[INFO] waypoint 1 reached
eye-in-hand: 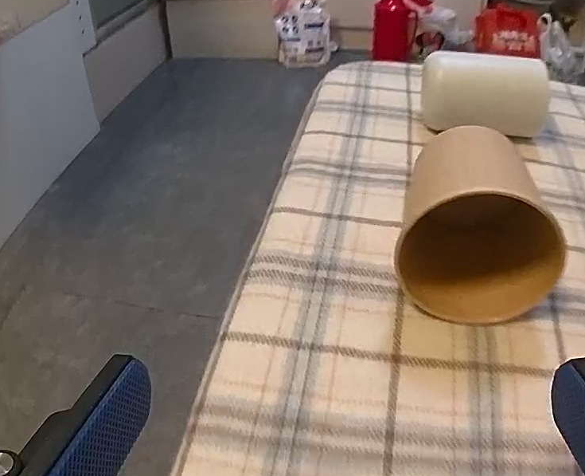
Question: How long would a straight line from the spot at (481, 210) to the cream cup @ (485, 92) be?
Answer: 0.120m

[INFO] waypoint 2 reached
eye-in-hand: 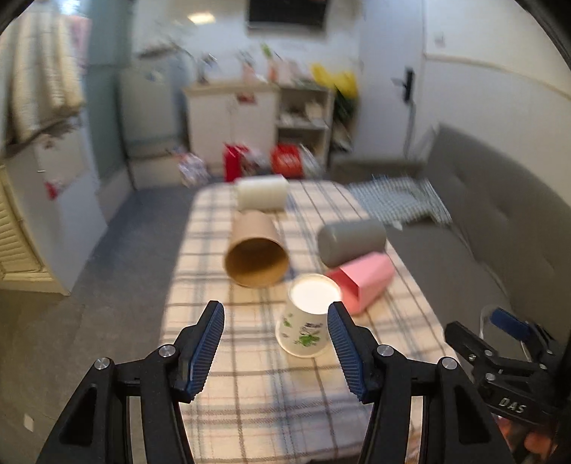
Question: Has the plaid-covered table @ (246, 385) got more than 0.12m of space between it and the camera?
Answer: Yes

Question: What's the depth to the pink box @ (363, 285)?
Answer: 0.262m

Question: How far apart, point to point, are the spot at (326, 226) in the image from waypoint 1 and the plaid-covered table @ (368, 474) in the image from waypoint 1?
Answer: 0.166m

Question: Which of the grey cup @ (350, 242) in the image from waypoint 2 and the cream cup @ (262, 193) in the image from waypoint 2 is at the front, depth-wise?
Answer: The grey cup

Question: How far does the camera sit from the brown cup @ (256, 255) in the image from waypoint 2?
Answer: 0.379m

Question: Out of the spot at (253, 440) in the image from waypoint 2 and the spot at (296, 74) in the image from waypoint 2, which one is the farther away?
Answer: The spot at (296, 74) in the image from waypoint 2

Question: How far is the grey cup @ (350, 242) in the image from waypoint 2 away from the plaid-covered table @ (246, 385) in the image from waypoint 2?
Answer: 0.241m

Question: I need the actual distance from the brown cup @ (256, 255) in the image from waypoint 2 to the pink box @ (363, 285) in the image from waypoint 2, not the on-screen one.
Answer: 0.185m

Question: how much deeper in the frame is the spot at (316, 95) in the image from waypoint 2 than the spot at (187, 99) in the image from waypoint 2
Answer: 0.364m

